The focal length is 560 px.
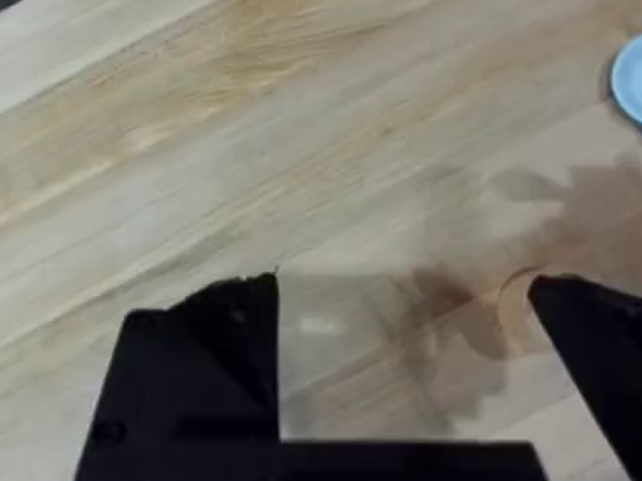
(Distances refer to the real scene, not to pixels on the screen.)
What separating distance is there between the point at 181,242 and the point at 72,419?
16.1 centimetres

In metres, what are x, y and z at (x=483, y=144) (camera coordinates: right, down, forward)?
(0.126, -0.075, 0.447)

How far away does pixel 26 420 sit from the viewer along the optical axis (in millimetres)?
418

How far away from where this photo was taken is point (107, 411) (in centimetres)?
12.9

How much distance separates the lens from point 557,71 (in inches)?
17.90

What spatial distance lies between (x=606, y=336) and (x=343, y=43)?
35.0 centimetres

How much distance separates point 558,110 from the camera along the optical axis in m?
0.449

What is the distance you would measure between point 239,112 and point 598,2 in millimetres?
300

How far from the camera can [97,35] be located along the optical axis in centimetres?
47.0

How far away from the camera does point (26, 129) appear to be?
458 mm

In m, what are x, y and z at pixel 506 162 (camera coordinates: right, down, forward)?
(0.143, -0.060, 0.443)

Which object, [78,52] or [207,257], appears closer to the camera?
[207,257]

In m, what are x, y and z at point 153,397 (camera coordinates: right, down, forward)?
(-0.041, 0.039, 0.134)

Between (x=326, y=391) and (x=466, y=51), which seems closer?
(x=326, y=391)

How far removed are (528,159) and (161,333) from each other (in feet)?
1.198

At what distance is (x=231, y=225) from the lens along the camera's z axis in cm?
44.0

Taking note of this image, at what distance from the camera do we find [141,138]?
17.87 inches

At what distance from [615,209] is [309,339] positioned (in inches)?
9.80

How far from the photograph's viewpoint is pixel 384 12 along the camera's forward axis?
1.531 ft

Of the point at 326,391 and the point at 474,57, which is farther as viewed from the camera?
the point at 474,57

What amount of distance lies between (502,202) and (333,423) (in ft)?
0.692
